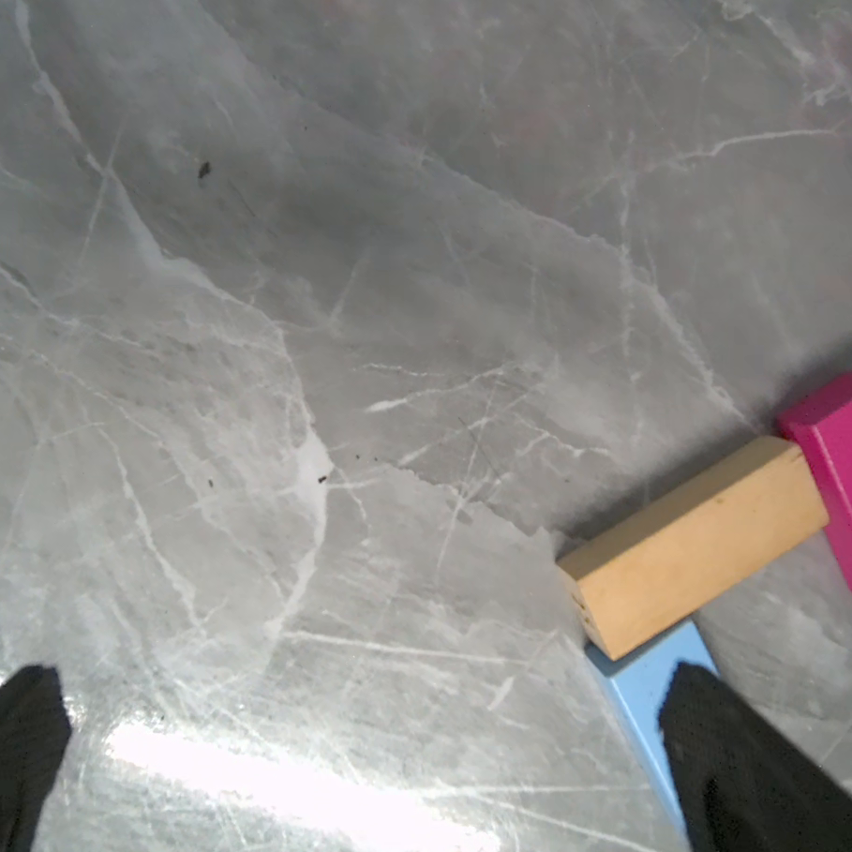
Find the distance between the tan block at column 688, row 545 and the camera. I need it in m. 0.175 meters
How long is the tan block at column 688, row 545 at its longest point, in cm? 7.7 centimeters
